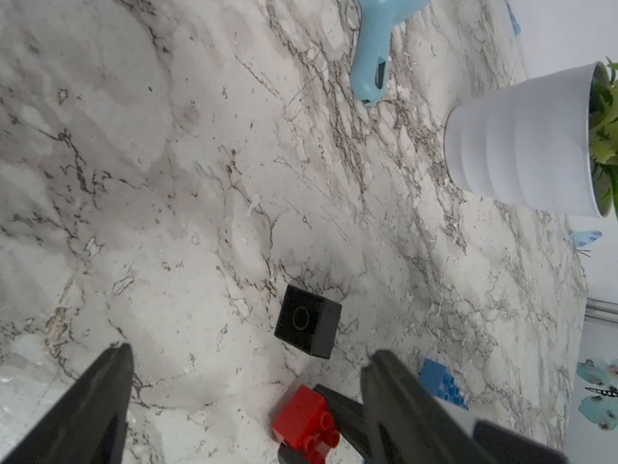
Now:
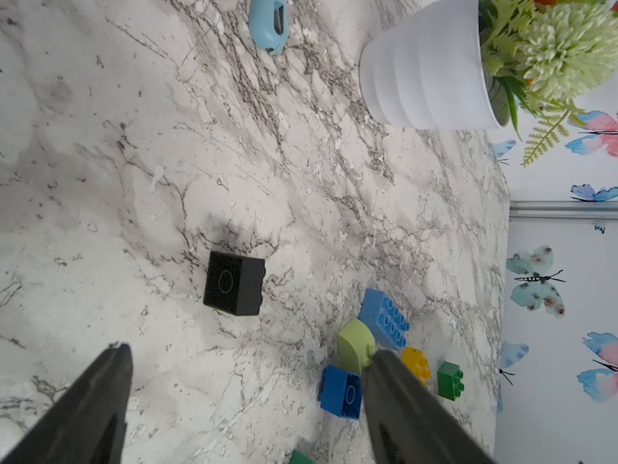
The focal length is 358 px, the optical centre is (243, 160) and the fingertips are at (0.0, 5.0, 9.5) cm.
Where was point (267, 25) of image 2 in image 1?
[368, 78]
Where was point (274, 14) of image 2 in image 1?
[376, 69]
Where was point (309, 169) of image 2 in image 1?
[385, 222]
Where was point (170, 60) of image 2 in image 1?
[280, 99]
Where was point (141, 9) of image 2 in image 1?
[264, 51]
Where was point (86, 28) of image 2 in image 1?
[219, 62]
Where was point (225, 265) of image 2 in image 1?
[302, 302]
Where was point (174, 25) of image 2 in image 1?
[288, 68]
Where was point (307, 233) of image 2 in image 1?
[376, 287]
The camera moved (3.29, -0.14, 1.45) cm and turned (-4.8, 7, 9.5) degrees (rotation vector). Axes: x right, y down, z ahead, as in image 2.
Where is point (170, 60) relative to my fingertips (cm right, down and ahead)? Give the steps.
Same point in image 1: (280, 99)
Lens distortion: small
Without the rotation = (280, 99) rotated by (4.8, -7, -9.5) degrees = (223, 66)
Shift in x = 223 - 170 = 53 px
Pixels from centre = 223 - 243 = -20 px
Depth = (focal length · move right - pixels from centre · move ahead) / shift = (358 · 3.29 - (-20) · 1.45) / 53 = (1177.82 - (-29)) / 53 = 1206.82 / 53 = 22.8 cm
Right of the camera ≈ -4.7 cm
Down from the camera ≈ -6.0 cm
Offset = (right, down, depth) - fingertips = (-4.7, -6.0, 22.8) - (0.0, 5.0, 9.5) = (-4.7, -11.0, 13.3) cm
Would the fingertips close on that exact spot? no
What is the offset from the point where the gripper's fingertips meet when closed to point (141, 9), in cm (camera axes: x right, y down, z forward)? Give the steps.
Same point in image 1: (264, 51)
Lens distortion: small
Without the rotation = (264, 51) rotated by (4.8, -7, -9.5) degrees = (199, 19)
Shift in x = 199 - 141 = 58 px
Pixels from centre = 199 - 243 = -44 px
Depth = (focal length · move right - pixels from centre · move ahead) / shift = (358 · 3.29 - (-44) · 1.45) / 58 = (1177.82 - (-63.8)) / 58 = 1241.62 / 58 = 21.4 cm
Right of the camera ≈ -6.1 cm
Down from the camera ≈ -8.5 cm
Offset = (right, down, depth) - fingertips = (-6.1, -8.5, 21.4) - (0.0, 5.0, 9.5) = (-6.1, -13.5, 11.9) cm
Would the fingertips close on that exact spot? no
